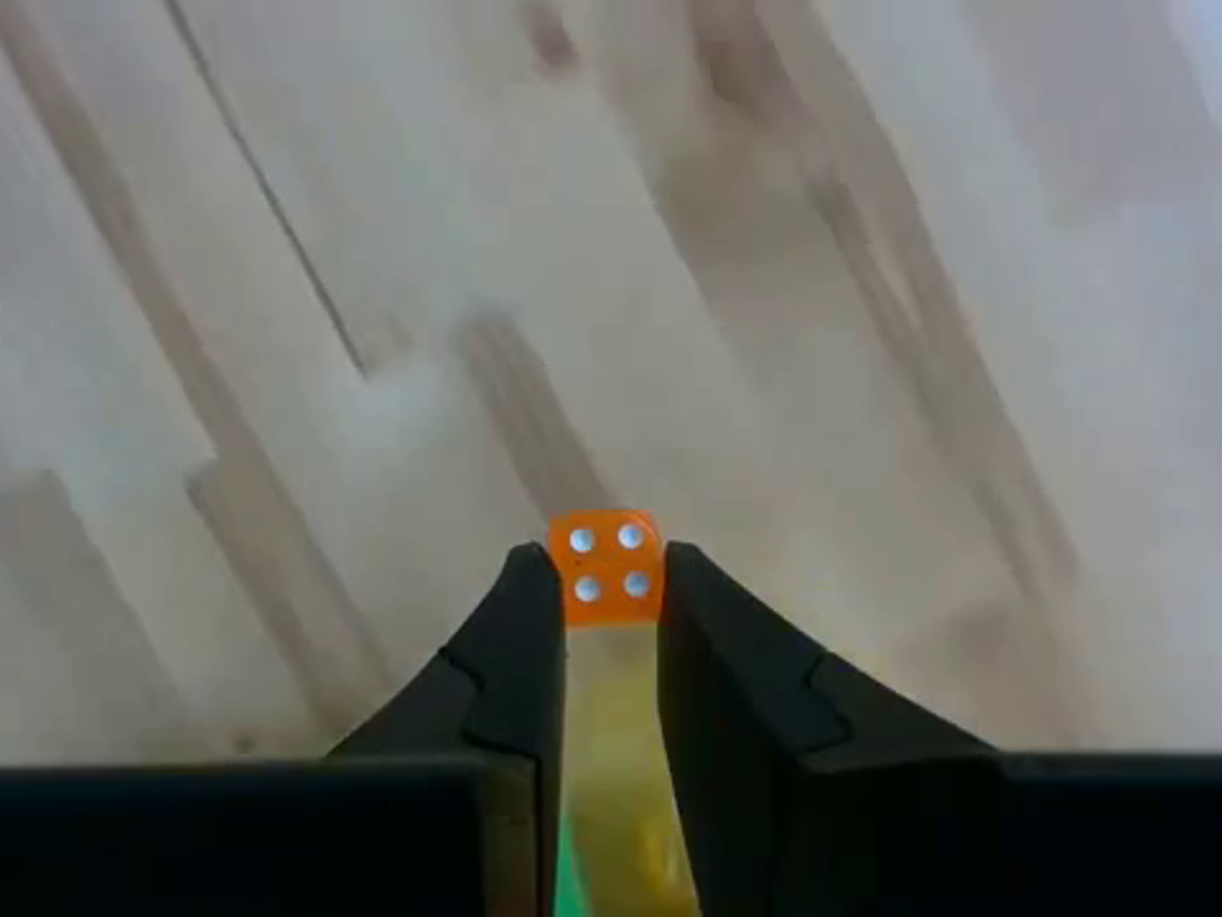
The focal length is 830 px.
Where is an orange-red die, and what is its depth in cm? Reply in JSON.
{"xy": [604, 546], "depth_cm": 10.6}
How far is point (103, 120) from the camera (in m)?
0.22
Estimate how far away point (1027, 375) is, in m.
0.21
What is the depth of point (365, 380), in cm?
21.9
